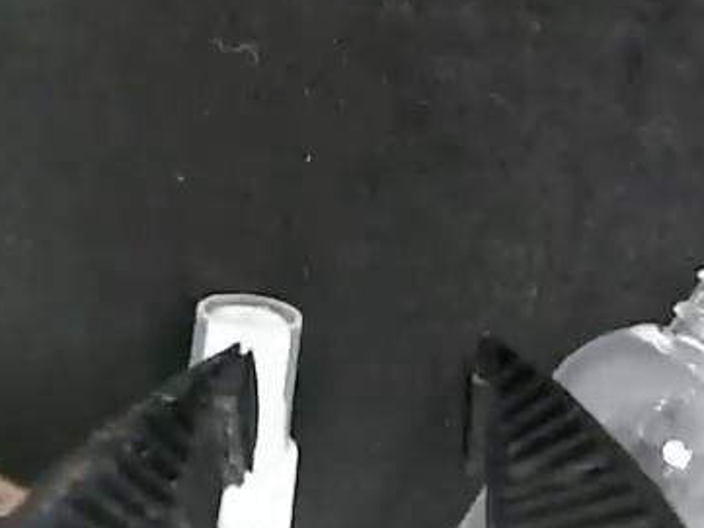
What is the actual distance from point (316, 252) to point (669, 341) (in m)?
0.063

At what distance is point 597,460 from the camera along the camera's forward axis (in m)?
0.104

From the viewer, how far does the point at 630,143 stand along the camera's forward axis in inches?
6.00

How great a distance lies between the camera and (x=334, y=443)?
0.538 feet

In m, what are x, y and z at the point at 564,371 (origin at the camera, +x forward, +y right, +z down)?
(0.161, 0.038, 0.019)

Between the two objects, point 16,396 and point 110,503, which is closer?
point 110,503

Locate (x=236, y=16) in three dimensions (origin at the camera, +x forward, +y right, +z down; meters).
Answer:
(0.139, -0.018, -0.039)

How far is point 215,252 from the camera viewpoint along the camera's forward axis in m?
0.151

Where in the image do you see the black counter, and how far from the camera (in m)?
(490, 37), 0.145 m

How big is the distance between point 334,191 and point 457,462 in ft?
0.189

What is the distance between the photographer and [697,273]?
161 mm

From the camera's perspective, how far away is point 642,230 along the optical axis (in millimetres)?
157

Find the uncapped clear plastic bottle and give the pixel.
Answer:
(685,427)

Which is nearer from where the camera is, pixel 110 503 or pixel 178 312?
pixel 110 503

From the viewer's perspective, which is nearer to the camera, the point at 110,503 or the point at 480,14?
the point at 110,503

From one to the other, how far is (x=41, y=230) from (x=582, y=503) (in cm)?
9.7

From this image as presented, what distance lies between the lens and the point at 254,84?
0.143m

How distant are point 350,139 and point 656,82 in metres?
0.052

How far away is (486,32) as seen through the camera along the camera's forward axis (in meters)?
0.144
